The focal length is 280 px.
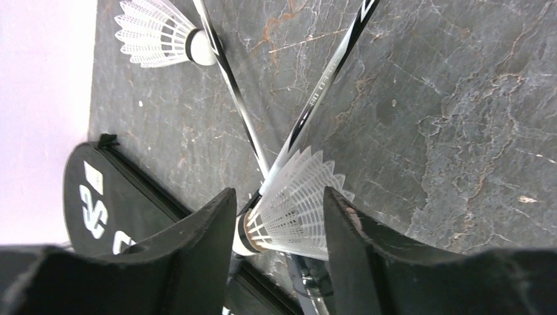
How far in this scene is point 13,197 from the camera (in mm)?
512

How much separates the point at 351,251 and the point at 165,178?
0.298 m

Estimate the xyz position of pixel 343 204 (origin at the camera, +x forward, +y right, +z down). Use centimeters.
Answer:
(11.4, 2.4, 1.8)

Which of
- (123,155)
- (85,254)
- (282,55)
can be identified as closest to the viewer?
(282,55)

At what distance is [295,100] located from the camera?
198 millimetres

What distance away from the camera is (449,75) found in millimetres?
137

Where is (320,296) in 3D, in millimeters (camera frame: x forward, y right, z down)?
(177, 23, 87)

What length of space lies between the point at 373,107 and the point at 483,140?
56 millimetres

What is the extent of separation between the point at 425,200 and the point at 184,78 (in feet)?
0.771

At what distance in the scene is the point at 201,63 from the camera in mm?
228

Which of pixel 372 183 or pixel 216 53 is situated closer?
pixel 372 183

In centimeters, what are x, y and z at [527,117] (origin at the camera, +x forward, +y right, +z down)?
(12.1, 10.5, -1.8)

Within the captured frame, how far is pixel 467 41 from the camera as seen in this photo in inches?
5.11

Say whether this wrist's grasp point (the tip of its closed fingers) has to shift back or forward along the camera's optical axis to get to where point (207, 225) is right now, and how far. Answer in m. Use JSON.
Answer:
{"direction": "back", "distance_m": 0.057}

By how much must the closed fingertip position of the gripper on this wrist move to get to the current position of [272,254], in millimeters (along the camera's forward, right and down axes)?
(91, -7, 63)

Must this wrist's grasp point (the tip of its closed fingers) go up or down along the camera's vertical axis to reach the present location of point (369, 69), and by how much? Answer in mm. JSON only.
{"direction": "up", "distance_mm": 69}

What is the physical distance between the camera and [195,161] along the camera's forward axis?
291 mm

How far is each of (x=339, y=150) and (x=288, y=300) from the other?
5.43 inches

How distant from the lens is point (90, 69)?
431mm

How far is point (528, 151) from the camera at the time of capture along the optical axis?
0.404 ft

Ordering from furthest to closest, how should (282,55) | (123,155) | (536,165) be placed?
(123,155)
(282,55)
(536,165)

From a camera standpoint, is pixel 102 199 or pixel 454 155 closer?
pixel 454 155

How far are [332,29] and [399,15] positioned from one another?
0.039 metres

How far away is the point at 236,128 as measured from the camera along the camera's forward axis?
24.1 cm

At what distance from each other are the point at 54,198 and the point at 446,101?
699mm

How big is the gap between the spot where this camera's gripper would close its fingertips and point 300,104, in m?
0.074

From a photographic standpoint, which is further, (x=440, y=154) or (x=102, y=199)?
(x=102, y=199)
